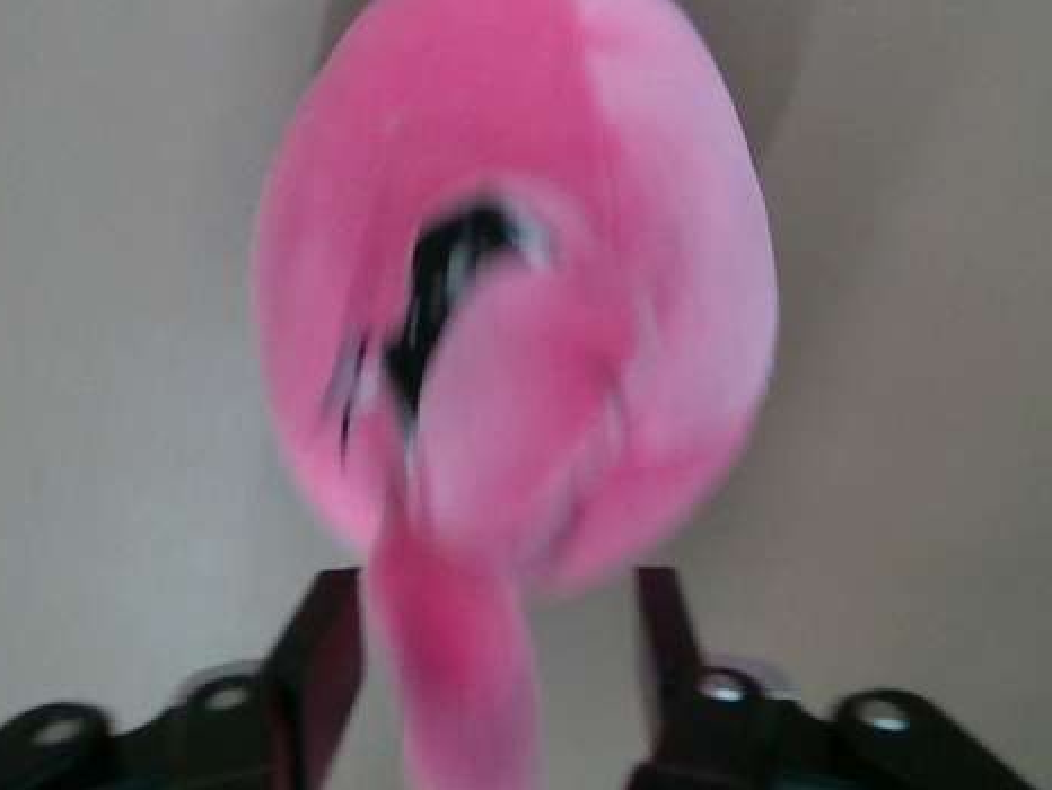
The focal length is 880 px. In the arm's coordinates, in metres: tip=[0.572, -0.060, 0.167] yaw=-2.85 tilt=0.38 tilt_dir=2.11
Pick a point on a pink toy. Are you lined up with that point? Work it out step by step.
Pink toy: at (515, 262)
Going straight down, the gripper lands at: (488, 493)
Error right in the picture ≈ 0.009 m
Error up in the picture ≈ 0.050 m
Picture right, in the arm's axes = (cos(yaw), sin(yaw)) = (cos(-2.85), sin(-2.85)) = (-0.958, -0.287)
Picture up, in the arm's axes = (-sin(yaw), cos(yaw)) = (0.287, -0.958)
Move = error right · picture right + error up · picture up = 0.009 · (-0.958, -0.287) + 0.050 · (0.287, -0.958) = (0.006, -0.050) m
Target = tip + move = (0.572, -0.060) + (0.006, -0.050) = (0.578, -0.110) m
Distance to move = √(0.006² + (-0.050)²) = 0.050 m
Lined up (within 0.02 m)? 0.050 ≥ 0.02, so no
